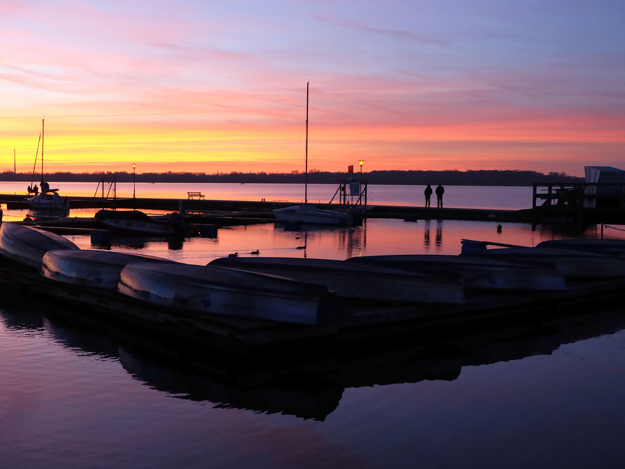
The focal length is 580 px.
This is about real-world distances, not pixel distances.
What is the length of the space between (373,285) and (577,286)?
209 inches

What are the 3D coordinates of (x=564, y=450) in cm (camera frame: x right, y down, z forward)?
(251, 216, 594)

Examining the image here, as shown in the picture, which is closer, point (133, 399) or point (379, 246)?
point (133, 399)

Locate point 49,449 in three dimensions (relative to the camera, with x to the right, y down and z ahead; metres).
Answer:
(-2.49, 2.04, 5.44)

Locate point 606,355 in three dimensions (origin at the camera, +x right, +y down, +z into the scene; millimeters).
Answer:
(4787, 1978, 9713)

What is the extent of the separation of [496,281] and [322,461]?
717 cm

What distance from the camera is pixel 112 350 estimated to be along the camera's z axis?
905 centimetres

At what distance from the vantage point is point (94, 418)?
619 centimetres

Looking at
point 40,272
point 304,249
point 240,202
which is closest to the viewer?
point 40,272

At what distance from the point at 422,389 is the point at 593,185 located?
63.2 feet

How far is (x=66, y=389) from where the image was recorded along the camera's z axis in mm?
7080

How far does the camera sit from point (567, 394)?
25.4ft

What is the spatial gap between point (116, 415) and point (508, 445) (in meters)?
4.16

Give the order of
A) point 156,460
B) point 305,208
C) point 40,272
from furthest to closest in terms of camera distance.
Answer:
point 305,208, point 40,272, point 156,460

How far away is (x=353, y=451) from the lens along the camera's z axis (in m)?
5.73

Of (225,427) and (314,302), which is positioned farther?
(314,302)

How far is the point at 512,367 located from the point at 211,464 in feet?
17.7

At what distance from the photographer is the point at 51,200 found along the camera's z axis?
157 ft

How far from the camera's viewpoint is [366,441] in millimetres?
6016

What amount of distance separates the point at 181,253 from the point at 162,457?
52.2 ft

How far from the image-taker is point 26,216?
133ft

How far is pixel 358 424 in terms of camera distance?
21.2 feet

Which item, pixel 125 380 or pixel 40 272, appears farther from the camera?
pixel 40 272
